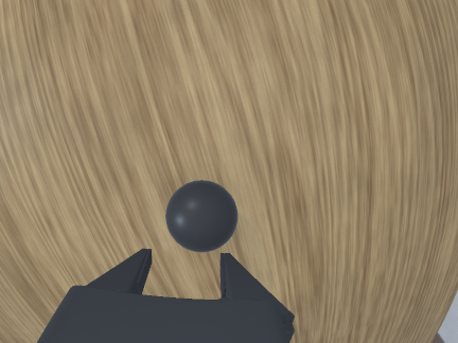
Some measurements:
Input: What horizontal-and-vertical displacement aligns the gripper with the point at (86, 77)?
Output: About 6.7 cm to the left and 10.1 cm up.
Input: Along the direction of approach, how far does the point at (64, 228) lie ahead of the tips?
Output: The point at (64, 228): 4.2 cm.
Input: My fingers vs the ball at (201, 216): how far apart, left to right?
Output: 0.9 cm to the right, roughly.
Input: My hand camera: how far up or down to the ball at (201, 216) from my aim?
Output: Go 2.5 cm up.
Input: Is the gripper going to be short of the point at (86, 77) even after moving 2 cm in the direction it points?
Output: yes
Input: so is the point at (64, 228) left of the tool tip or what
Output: yes
